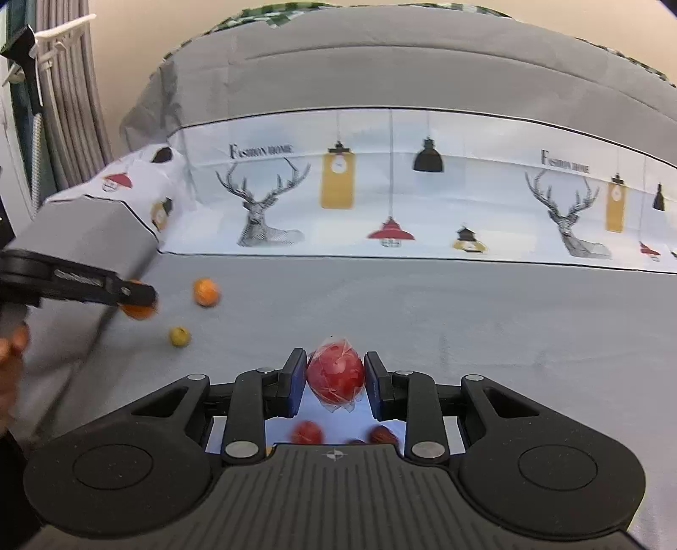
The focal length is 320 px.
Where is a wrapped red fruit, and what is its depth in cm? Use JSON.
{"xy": [335, 375], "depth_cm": 13.1}
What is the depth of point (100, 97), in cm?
72.2
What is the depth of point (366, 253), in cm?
51.1
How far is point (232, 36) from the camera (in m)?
0.49
